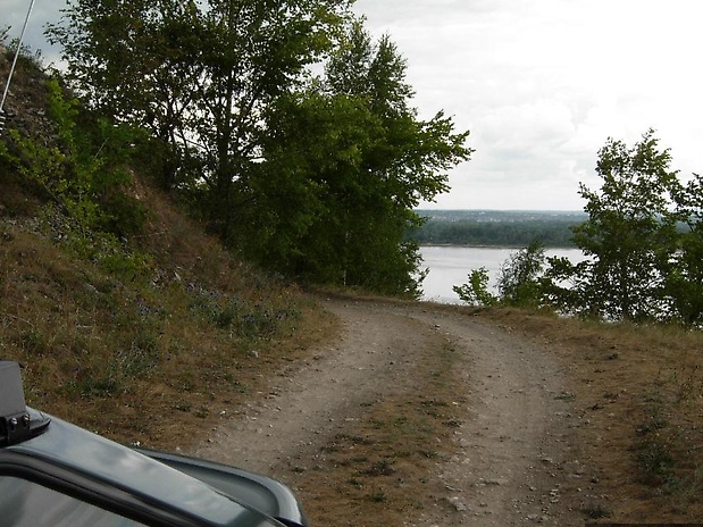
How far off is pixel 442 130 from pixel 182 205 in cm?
1082

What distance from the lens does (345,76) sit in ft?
103

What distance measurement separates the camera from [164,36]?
2008cm

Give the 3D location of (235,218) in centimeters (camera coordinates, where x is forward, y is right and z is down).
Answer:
(2266, -360, -140)

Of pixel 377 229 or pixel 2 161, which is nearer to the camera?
pixel 2 161

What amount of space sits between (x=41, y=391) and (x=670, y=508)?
667cm

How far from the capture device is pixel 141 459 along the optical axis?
96.4 inches

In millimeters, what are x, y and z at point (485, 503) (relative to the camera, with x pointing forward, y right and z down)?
(6669, 1222, 2189)

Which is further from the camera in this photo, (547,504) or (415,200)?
(415,200)

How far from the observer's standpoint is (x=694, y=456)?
734cm

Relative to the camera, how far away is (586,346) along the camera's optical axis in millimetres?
14097

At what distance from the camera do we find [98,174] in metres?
13.9

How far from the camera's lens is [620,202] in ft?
91.3

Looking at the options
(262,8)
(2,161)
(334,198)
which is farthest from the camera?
(334,198)

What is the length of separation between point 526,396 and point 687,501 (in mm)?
4101

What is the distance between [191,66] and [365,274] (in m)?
14.8

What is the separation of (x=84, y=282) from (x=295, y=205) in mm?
10935

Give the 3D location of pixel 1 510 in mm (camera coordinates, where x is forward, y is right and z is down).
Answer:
(1981, -947, 668)

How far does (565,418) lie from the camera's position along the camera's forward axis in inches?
369

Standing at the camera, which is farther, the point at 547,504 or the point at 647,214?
the point at 647,214

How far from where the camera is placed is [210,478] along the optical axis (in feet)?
10.9

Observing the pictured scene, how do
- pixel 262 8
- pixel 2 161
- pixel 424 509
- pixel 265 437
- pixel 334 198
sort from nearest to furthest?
pixel 424 509, pixel 265 437, pixel 2 161, pixel 262 8, pixel 334 198
